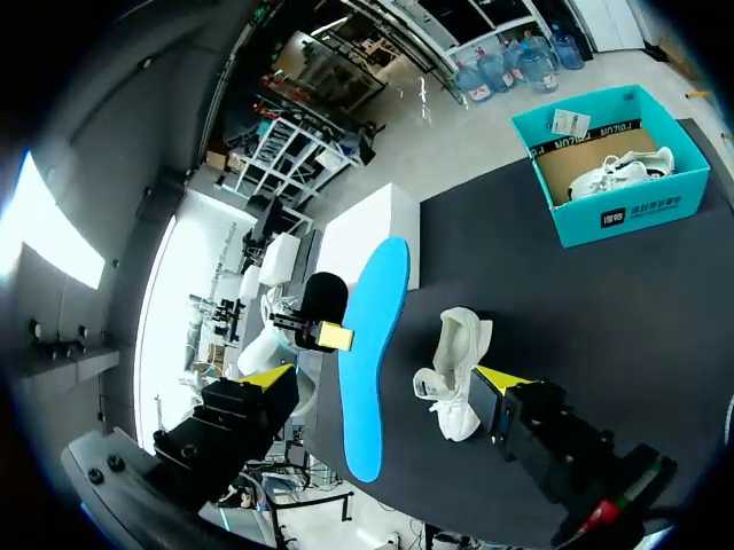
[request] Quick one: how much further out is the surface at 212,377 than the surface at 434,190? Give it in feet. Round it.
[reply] 4 feet
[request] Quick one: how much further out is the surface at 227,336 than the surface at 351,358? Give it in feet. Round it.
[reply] 10 feet
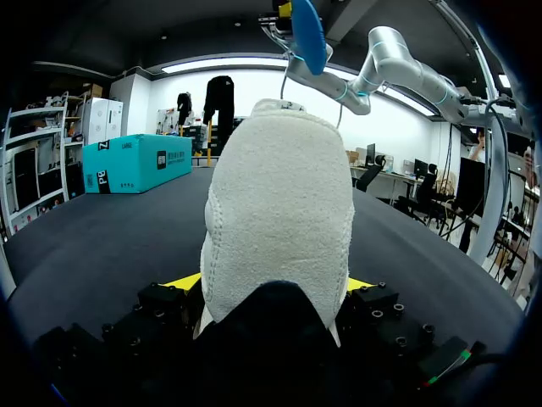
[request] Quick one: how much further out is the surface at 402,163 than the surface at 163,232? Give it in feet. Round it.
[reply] 10 feet
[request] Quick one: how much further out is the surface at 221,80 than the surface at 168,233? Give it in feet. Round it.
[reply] 5 feet
